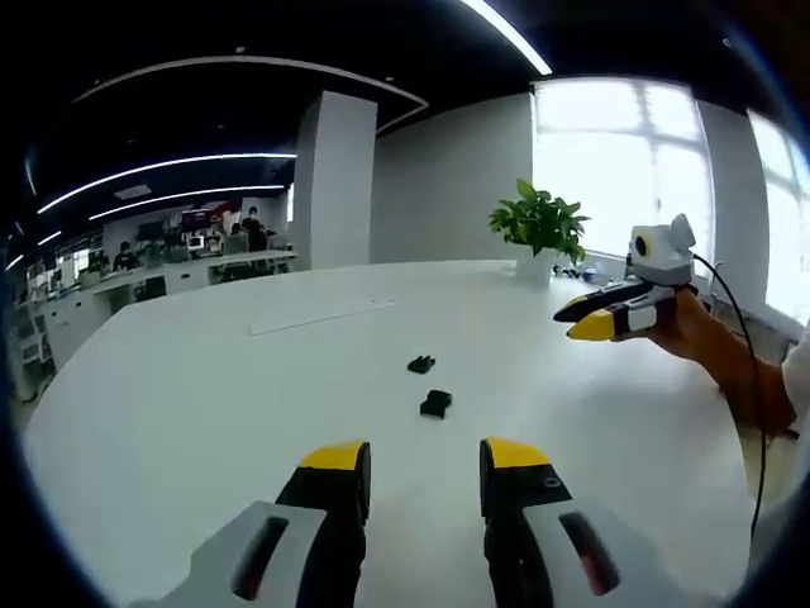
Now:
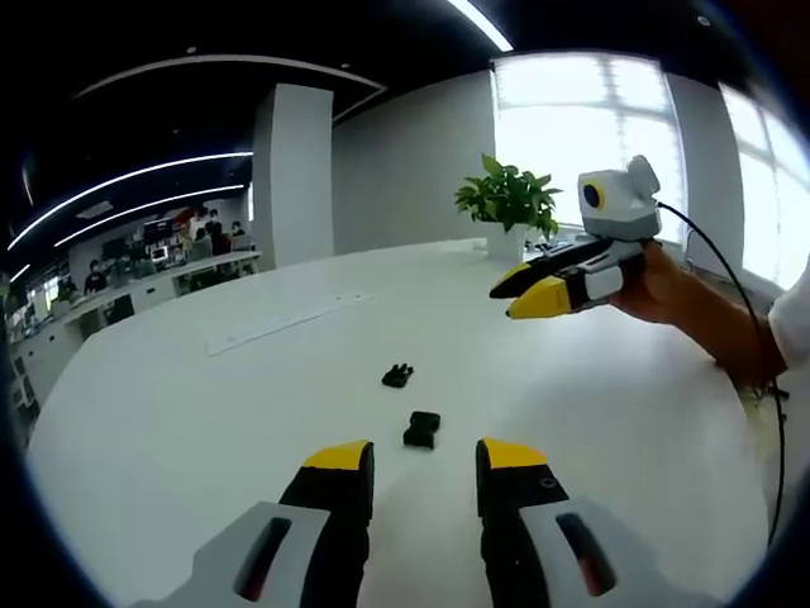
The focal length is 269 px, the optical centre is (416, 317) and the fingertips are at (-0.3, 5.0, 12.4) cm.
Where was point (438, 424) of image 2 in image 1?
[450, 402]
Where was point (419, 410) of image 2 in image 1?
[435, 389]
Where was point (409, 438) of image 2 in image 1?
[425, 408]
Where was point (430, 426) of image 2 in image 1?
[444, 402]
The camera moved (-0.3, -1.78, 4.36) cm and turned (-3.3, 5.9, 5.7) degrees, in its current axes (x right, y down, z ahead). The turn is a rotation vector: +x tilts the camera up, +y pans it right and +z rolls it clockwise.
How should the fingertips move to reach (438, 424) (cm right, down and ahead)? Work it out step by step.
In image 1: (450, 402)
Lens distortion: small
Corrected for the turn = (450, 402) rotated by (3.3, -5.9, -5.7) degrees = (429, 382)
Shift in y = 382 − 424 = -42 px
Pixels from centre = 382 − 317 = 65 px
Depth = (focal length × move down − pixels from centre × move ahead) ÷ shift = (269 × (-1.78) − 65 × 4.36) ÷ (-42) = (-478.82 − 283.4) ÷ (-42) = -762.22 ÷ (-42) = 18.1 cm
Right of the camera ≈ 1.6 cm
Down from the camera ≈ 7.6 cm
Offset = (right, down, depth) − fingertips = (1.6, 7.6, 18.1) − (-0.3, 5.0, 12.4) = (1.9, 2.6, 5.7) cm
Between the fingers? no
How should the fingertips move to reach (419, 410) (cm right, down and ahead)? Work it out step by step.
In image 1: (435, 389)
Lens distortion: small
Corrected for the turn = (435, 389) rotated by (3.3, -5.9, -5.7) degrees = (413, 372)
Shift in y = 372 − 410 = -38 px
Pixels from centre = 372 − 317 = 55 px
Depth = (focal length × move down − pixels from centre × move ahead) ÷ shift = (269 × (-1.78) − 55 × 4.36) ÷ (-38) = (-478.82 − 239.8) ÷ (-38) = -718.62 ÷ (-38) = 18.9 cm
Right of the camera ≈ 0.2 cm
Down from the camera ≈ 6.8 cm
Offset = (right, down, depth) − fingertips = (0.2, 6.8, 18.9) − (-0.3, 5.0, 12.4) = (0.5, 1.8, 6.5) cm
Between the fingers? no
